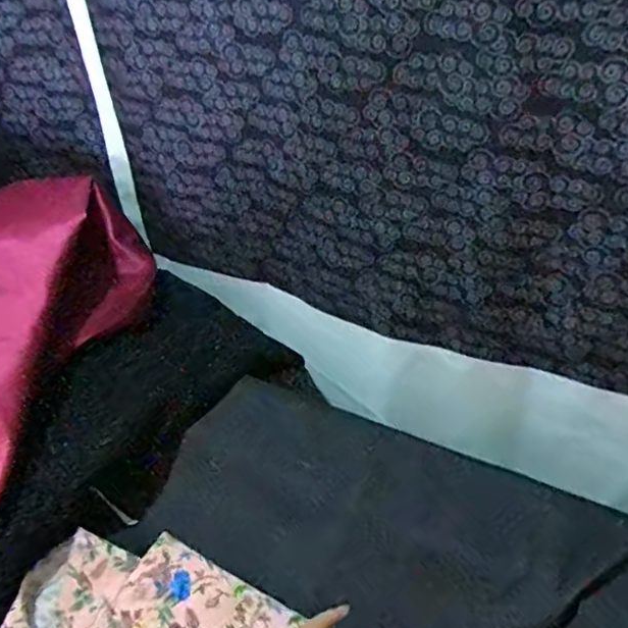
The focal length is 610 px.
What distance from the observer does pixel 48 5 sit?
0.742 meters

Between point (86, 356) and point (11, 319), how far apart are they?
0.087 meters

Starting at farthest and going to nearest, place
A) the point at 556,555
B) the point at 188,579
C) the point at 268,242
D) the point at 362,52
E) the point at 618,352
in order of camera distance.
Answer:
the point at 268,242 > the point at 618,352 > the point at 362,52 > the point at 556,555 > the point at 188,579

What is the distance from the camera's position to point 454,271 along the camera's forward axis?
0.719 m

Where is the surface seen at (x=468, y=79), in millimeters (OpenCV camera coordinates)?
(141, -221, 589)

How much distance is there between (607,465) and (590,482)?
0.035 meters

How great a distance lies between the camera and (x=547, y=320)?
706 millimetres

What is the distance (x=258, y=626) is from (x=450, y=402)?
430 millimetres

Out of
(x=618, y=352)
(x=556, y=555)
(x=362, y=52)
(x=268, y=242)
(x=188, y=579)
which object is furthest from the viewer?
(x=268, y=242)

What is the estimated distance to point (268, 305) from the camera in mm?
901

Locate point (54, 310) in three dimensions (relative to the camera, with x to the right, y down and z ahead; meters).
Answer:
(-0.282, -0.004, 0.628)

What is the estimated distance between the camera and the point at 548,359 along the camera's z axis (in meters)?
0.737

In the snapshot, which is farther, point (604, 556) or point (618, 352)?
point (618, 352)

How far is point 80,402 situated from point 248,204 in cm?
37.0

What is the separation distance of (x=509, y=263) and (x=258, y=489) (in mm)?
356

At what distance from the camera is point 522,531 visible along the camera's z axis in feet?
1.848

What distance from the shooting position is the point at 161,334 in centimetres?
74.0

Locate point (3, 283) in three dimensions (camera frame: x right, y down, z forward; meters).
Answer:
(-0.312, -0.030, 0.573)

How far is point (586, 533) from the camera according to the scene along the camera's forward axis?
0.547 meters

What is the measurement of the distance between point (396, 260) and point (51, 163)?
0.540 m

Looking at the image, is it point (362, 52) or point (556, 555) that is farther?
point (362, 52)

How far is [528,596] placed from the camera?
52.9 centimetres

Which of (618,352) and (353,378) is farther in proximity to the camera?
(353,378)
